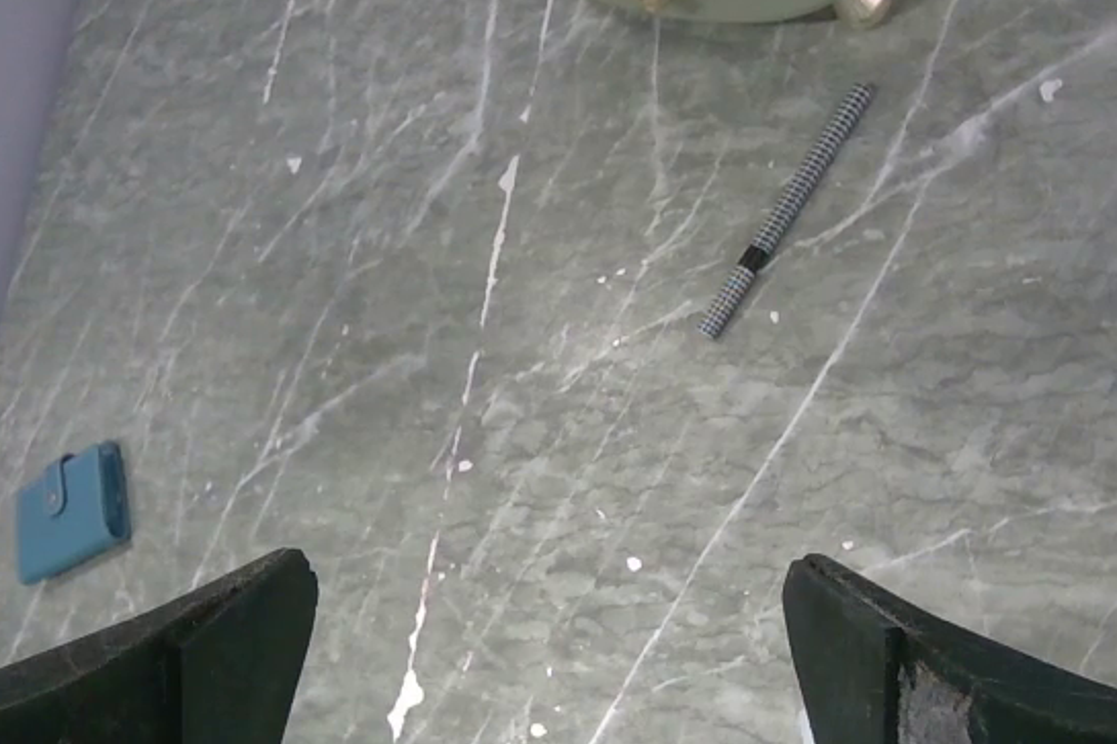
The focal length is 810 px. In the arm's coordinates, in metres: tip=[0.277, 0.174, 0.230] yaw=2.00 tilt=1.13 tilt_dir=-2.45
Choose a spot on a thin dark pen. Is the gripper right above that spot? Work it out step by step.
Thin dark pen: at (785, 212)
Spot straight below the gripper: (823, 590)
Gap right in the picture ≈ -0.005 m
Gap up in the picture ≈ 0.171 m
Picture right, in the arm's axes = (cos(yaw), sin(yaw)) = (cos(2.00), sin(2.00)) = (-0.416, 0.909)
Picture up, in the arm's axes = (-sin(yaw), cos(yaw)) = (-0.909, -0.416)
Move = gap right × picture right + gap up × picture up = -0.005 × (-0.416, 0.909) + 0.171 × (-0.909, -0.416) = (-0.153, -0.076) m
New position = tip + move = (0.277, 0.174) + (-0.153, -0.076) = (0.124, 0.098) m
Length of the move = √((-0.153)² + (-0.076)²) = 0.171 m
Lined up (within 0.02 m)? 0.171 ≥ 0.02, so no
